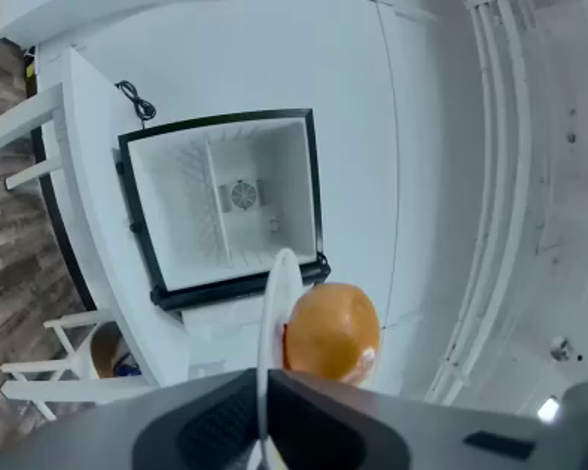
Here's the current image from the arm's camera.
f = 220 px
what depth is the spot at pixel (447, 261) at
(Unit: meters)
1.455 meters
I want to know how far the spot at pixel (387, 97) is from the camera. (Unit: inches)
37.5 inches
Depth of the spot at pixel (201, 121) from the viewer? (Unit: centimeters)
45.4 centimeters
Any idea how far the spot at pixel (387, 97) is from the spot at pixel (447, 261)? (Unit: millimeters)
1152 millimeters
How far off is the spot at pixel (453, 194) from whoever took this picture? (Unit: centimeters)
129.2 centimeters
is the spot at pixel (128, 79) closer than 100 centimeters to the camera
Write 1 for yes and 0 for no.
1
